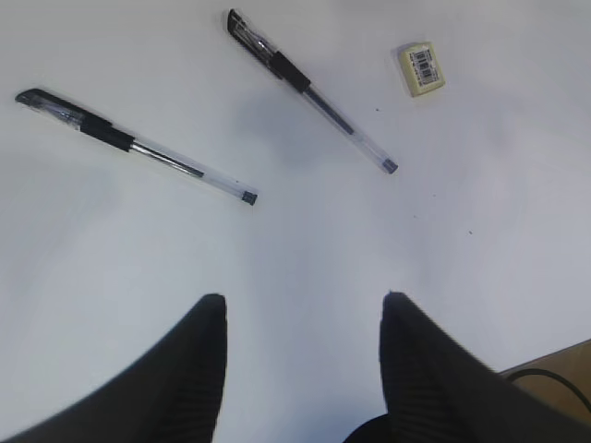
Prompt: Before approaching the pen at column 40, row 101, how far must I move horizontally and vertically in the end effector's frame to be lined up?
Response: 0.153 metres left / 0.034 metres up.

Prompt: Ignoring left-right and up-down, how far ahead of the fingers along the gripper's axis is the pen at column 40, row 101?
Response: ~0.170 metres.

